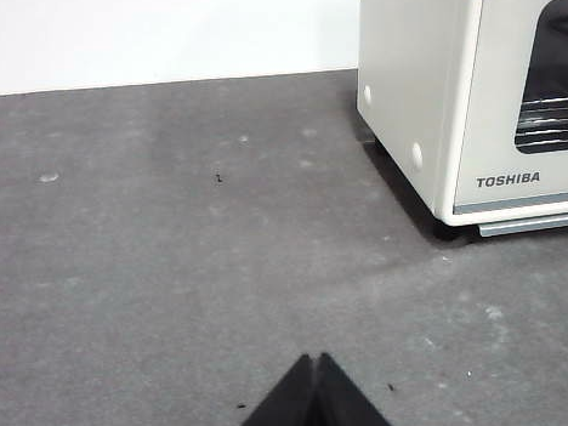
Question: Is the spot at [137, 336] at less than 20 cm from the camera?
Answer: No

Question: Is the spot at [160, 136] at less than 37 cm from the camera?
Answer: No

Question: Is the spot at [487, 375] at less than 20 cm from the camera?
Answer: No

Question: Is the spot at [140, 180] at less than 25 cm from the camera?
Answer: No

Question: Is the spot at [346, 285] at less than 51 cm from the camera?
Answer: Yes

